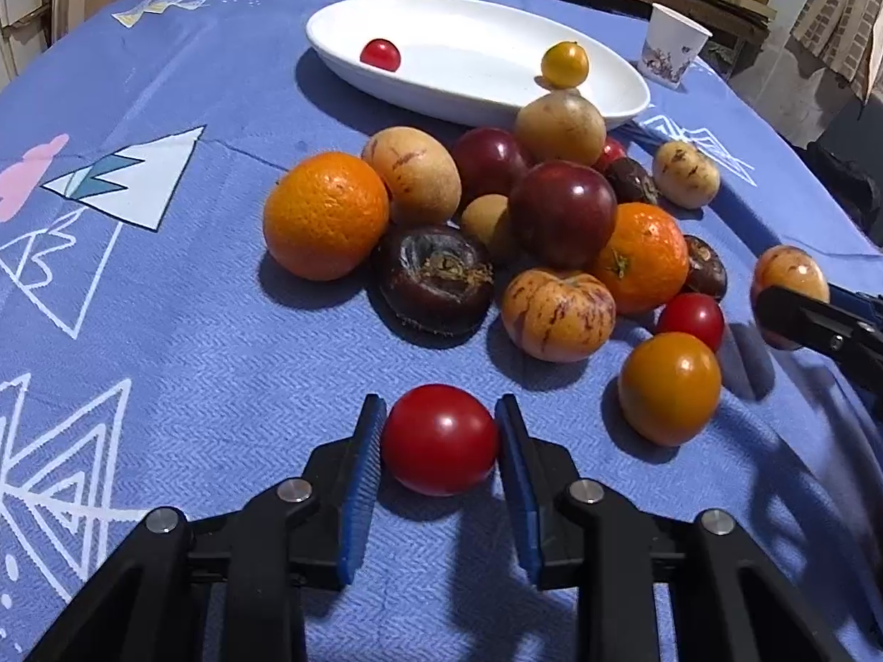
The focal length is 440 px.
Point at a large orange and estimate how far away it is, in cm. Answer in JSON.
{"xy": [327, 214], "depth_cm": 13.8}
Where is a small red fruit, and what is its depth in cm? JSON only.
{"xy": [694, 314], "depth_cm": 15.2}
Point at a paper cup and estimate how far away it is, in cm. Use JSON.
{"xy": [674, 39], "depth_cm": 35.2}
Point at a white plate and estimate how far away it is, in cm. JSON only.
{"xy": [471, 56], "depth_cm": 31.9}
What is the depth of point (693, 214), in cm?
24.1
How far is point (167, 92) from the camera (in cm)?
24.3
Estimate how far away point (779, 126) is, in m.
1.262
